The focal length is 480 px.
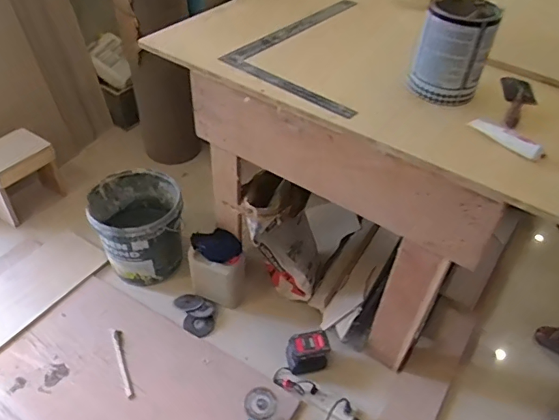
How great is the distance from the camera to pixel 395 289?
4.401 feet

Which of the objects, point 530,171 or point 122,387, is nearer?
point 530,171

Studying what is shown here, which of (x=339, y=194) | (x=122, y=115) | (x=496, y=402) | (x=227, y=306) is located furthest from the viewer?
(x=122, y=115)

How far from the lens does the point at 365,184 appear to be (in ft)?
3.687

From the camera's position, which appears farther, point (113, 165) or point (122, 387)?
point (113, 165)

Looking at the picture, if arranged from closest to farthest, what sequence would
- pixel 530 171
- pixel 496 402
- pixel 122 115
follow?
1. pixel 530 171
2. pixel 496 402
3. pixel 122 115

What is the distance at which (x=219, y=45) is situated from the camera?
1283 mm

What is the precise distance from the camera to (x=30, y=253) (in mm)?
1837

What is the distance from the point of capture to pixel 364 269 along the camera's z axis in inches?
66.47

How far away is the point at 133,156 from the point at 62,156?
0.372 meters

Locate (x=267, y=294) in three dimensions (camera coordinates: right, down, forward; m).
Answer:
(-0.043, 0.302, 1.720)

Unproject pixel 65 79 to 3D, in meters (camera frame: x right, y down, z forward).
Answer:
(-0.987, -0.603, 2.215)

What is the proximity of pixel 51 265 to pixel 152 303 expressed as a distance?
455 millimetres

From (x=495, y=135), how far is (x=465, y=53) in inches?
7.63

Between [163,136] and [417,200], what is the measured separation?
54.71 inches

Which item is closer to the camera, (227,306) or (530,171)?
(530,171)

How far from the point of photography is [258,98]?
117.3 centimetres

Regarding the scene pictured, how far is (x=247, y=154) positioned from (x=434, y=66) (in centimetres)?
52.3

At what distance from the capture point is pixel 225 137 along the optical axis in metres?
1.334

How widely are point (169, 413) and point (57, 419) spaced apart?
1.082 ft

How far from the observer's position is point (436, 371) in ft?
4.975

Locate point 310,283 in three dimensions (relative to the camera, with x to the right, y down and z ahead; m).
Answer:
(0.108, 0.256, 1.680)

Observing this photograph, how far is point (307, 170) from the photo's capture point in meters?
1.212
